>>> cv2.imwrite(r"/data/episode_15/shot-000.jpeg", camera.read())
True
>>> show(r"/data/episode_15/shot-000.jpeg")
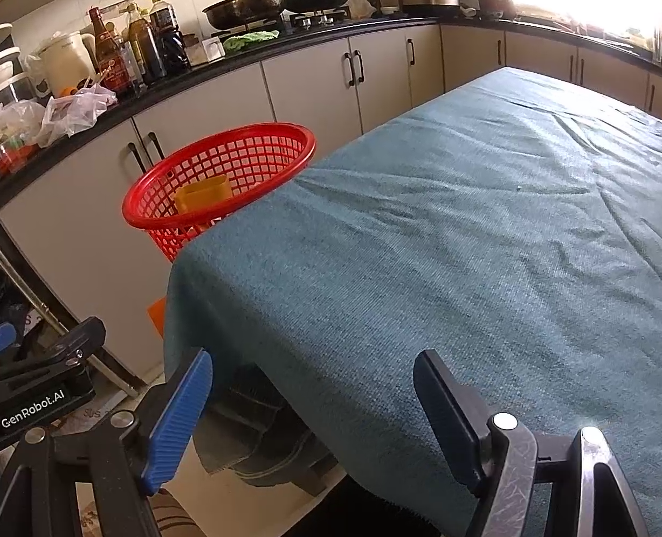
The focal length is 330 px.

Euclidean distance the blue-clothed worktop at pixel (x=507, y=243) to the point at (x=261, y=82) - 87.0 cm.
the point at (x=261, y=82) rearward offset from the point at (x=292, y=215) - 59.0 cm.
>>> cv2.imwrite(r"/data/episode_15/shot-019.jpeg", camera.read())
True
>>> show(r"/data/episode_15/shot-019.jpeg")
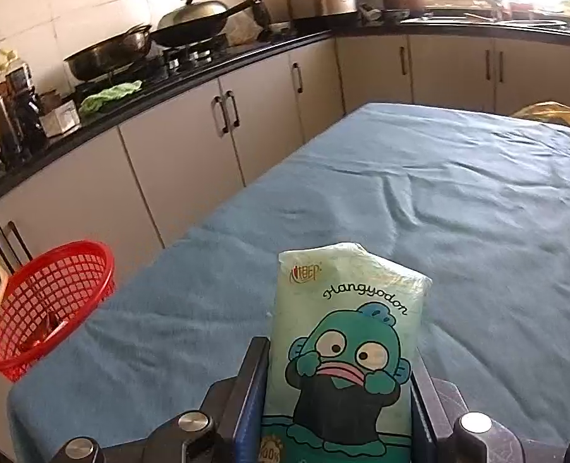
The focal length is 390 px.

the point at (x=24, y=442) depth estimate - 21.7 cm.
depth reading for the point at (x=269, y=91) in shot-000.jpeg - 84.9 cm.
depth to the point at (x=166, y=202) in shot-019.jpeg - 111.3 cm.
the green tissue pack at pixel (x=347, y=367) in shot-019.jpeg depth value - 9.0 cm.
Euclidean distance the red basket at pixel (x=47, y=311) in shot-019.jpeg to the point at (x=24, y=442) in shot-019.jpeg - 27.5 cm.
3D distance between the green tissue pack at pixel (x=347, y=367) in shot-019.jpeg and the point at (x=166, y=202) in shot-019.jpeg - 109.3 cm.
